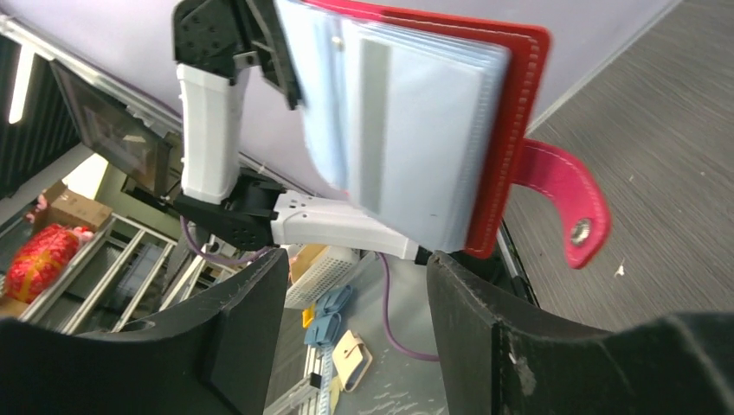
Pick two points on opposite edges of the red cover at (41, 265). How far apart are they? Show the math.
Actual size ≈ 39.6 cm
Opposite edges: (22, 247), (55, 279)
Apparent size = √((55 - 22)² + (279 - 247)²) = 46 px
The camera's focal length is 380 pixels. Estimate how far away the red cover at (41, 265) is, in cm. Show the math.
Depth = focal length × actual size / apparent size = 380 × 39.6 / 46 = 327.1 cm
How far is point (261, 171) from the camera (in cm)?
78.9
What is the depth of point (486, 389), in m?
0.080
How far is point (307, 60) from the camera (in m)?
0.168
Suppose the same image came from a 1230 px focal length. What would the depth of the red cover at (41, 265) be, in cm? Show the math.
Depth = focal length × actual size / apparent size = 1230 × 39.6 / 46 = 1058.9 cm
